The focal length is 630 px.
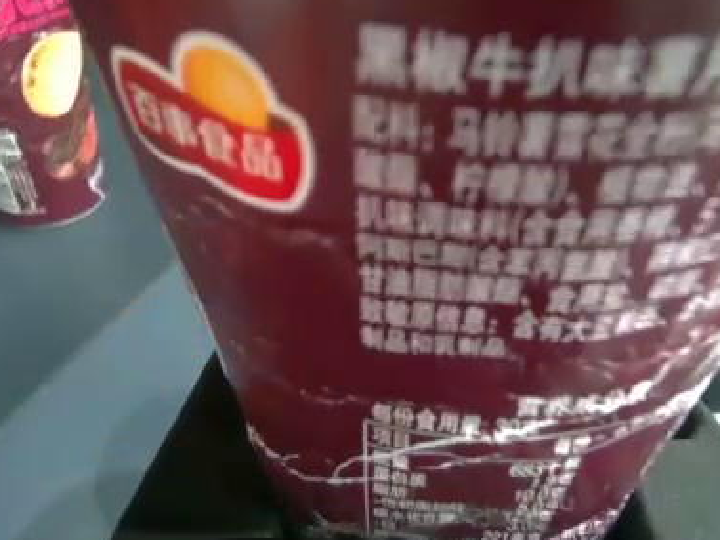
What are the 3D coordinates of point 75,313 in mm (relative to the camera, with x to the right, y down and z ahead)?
(-138, 21, 307)

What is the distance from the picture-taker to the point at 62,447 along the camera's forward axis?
0.834 feet

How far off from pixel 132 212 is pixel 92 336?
96 mm

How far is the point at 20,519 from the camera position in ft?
0.76

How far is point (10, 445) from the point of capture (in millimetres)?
253

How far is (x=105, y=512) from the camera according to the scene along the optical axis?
0.23 meters

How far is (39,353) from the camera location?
28.8 centimetres

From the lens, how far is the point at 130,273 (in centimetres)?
33.1

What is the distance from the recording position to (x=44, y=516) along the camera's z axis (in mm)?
233

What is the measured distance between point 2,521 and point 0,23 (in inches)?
8.24

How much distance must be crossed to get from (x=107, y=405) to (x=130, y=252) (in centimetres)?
10.0

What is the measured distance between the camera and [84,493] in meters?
0.24

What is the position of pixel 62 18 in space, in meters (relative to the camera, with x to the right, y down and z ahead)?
(-0.140, -0.119, 0.299)

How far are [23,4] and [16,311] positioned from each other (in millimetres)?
141

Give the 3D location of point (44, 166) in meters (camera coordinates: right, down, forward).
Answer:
(-0.164, -0.054, 0.330)

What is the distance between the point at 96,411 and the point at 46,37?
0.575 ft

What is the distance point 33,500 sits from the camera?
0.776ft
